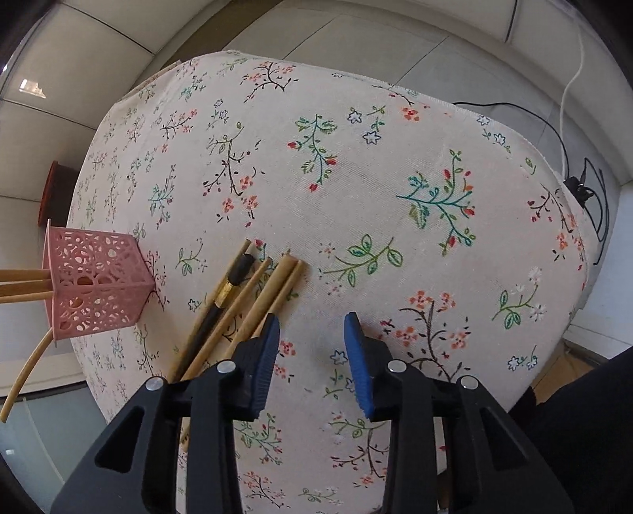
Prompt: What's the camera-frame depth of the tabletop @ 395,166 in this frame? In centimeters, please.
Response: The tabletop @ 395,166 sits about 12.2cm away.

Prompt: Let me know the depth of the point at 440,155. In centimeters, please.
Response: It's 11.3cm away.

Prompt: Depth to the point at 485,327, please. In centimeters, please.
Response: Looks like 10.4cm.

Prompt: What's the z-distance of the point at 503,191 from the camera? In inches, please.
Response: Around 4.0in.

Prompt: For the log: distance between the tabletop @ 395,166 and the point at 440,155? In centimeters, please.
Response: Best guess: 2.8cm.

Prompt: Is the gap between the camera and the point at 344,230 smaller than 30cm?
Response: yes

